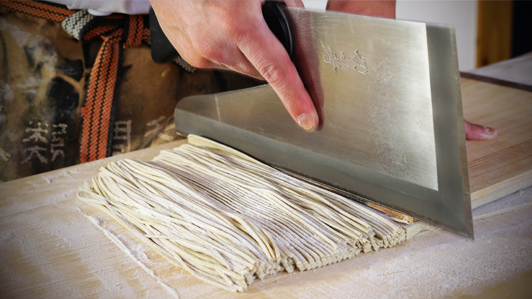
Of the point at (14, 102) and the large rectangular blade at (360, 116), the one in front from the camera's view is the large rectangular blade at (360, 116).
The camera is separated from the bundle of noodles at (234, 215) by 51 centimeters.
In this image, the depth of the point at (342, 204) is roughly 54 centimeters.
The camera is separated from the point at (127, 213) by 55 centimeters.
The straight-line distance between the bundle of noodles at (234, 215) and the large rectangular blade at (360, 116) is 12 centimeters.
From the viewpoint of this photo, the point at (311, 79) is 55 centimeters away.
